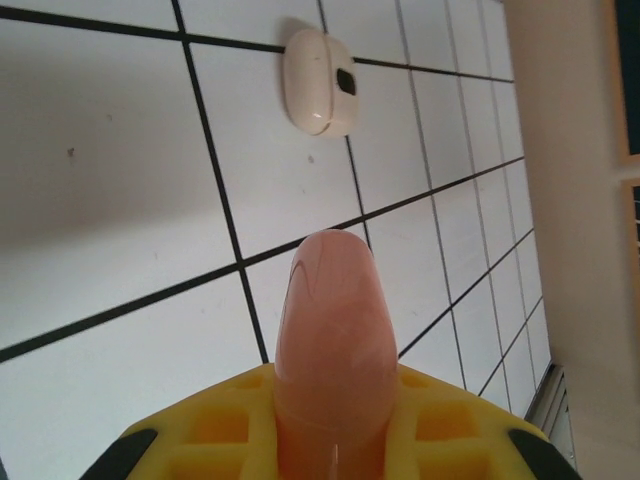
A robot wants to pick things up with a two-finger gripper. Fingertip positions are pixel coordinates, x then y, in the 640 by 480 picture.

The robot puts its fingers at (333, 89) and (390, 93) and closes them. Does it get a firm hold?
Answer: No

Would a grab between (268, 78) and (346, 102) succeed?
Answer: Yes

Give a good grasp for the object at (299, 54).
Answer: [[318, 27], [323, 167]]

